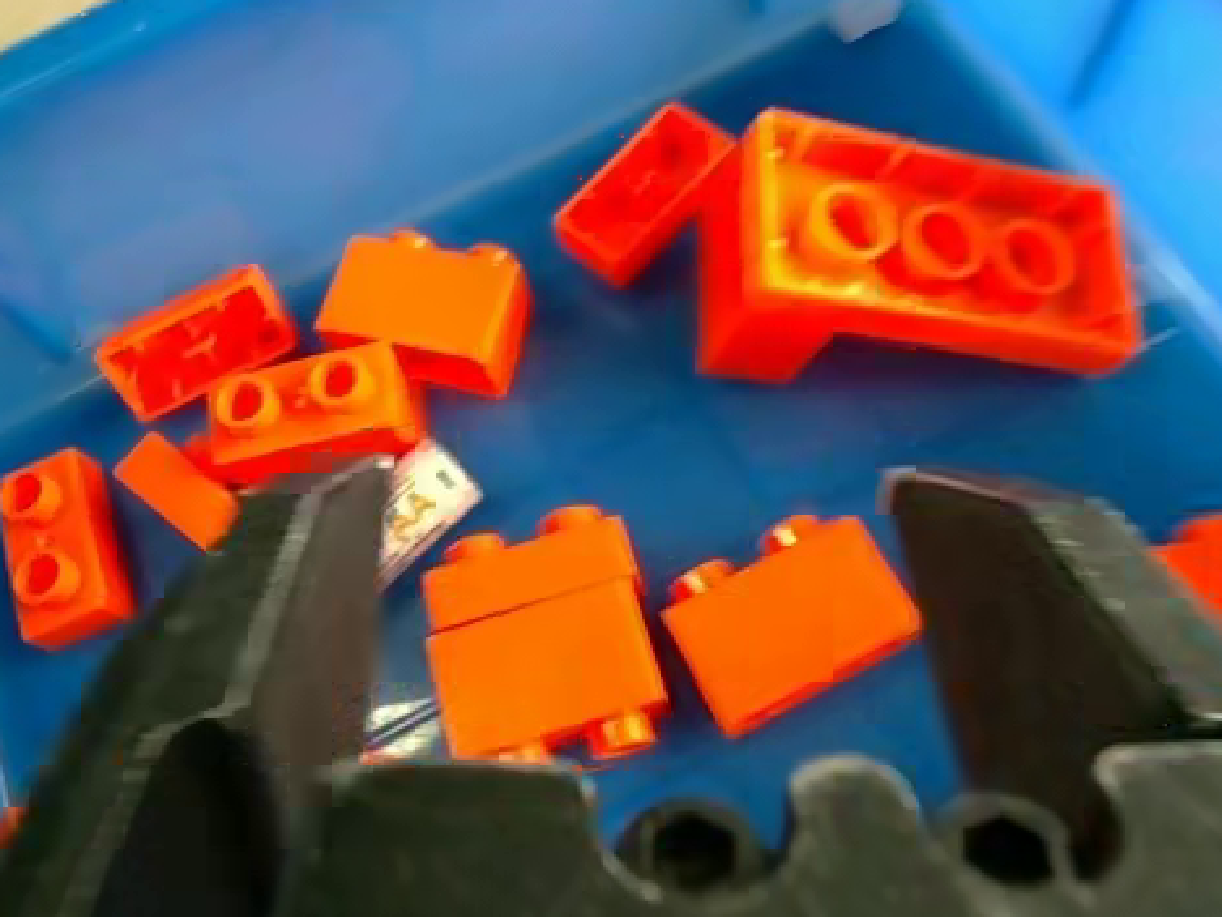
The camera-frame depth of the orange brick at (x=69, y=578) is 168 mm.
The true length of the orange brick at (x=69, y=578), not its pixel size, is 32 mm.
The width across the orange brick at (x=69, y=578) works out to 18 mm.
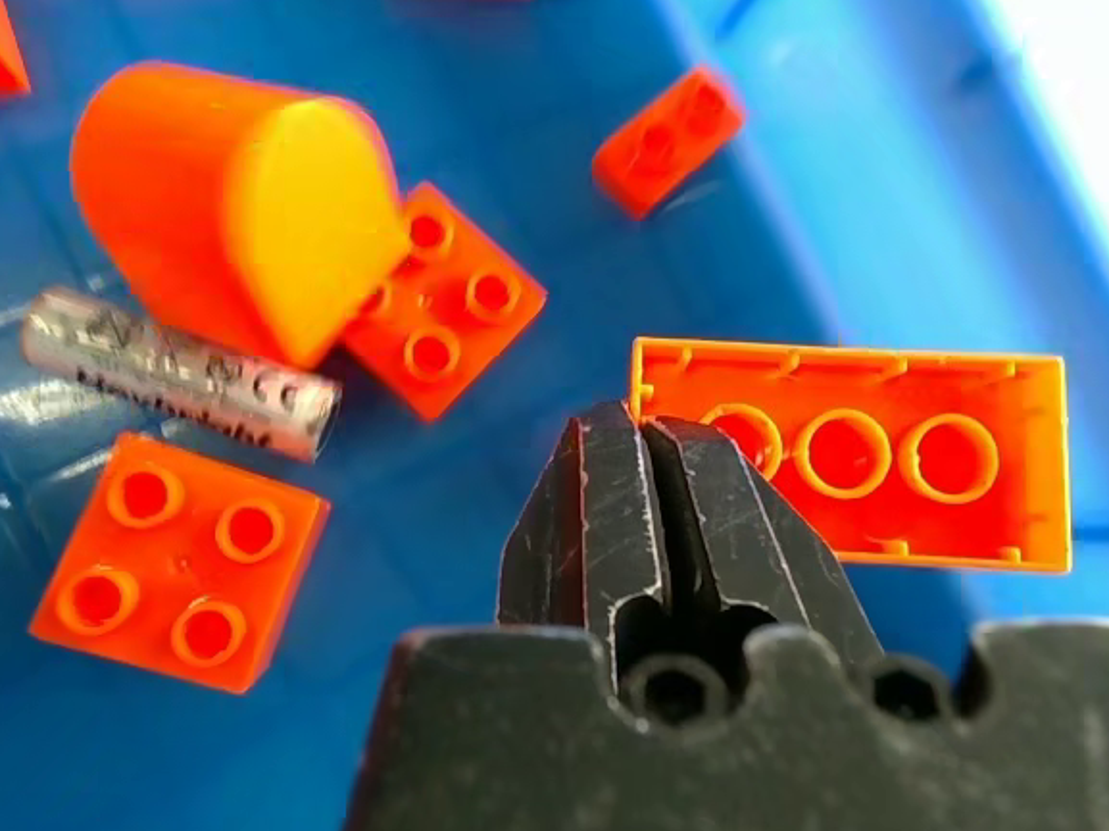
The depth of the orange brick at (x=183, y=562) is 115 mm.
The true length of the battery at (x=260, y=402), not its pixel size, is 50 mm.
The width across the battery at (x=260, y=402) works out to 13 mm.
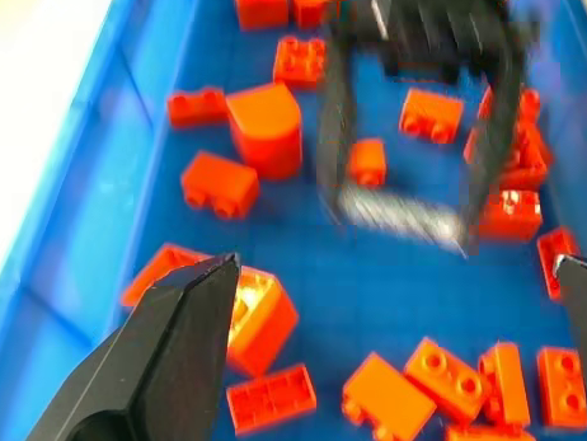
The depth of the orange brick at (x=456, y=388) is 176 mm.
